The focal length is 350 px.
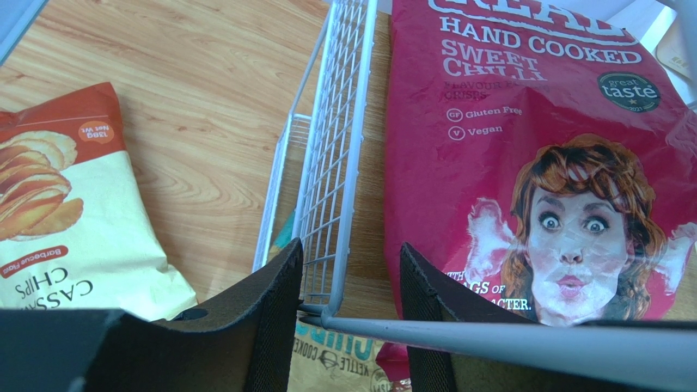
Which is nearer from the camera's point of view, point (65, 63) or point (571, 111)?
point (571, 111)

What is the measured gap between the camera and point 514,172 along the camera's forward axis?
168 millimetres

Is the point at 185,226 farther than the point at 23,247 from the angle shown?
Yes

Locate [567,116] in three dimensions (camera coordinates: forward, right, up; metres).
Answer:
(0.174, 0.106, 0.041)

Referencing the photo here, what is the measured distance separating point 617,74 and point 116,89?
1.510 feet

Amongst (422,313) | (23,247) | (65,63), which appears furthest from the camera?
(65,63)

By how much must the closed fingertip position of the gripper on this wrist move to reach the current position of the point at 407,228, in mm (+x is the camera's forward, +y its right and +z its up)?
(12, 25, 6)

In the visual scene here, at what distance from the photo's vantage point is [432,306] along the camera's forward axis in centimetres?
8.7

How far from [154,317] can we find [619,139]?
0.341m

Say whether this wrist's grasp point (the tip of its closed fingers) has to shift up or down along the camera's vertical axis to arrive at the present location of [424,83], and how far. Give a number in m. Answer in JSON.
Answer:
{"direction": "up", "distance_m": 0.079}

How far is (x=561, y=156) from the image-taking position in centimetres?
17.1

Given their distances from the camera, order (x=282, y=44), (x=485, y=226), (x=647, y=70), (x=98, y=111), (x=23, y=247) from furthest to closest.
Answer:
(x=282, y=44) → (x=98, y=111) → (x=23, y=247) → (x=647, y=70) → (x=485, y=226)

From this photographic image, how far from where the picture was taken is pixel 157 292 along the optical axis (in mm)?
291

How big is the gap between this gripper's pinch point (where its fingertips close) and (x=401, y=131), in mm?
64

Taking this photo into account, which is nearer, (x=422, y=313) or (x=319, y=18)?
(x=422, y=313)

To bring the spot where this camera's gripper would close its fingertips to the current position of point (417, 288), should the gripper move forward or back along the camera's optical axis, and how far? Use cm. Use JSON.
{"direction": "back", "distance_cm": 4.3}

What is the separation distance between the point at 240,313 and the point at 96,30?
0.476m

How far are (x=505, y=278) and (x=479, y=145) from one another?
63mm

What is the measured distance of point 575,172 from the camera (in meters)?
0.170

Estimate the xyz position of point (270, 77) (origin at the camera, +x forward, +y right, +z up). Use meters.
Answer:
(0.459, -0.108, 0.160)

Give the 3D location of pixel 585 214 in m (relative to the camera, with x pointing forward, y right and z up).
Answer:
(0.167, 0.110, -0.007)

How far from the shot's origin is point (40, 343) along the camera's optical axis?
0.104 ft

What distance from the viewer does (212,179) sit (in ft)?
1.320

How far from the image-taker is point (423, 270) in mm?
107

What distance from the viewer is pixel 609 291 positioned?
16.4 cm

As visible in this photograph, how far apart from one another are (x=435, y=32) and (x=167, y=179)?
0.323 metres

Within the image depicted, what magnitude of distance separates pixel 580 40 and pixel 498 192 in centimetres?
12.6
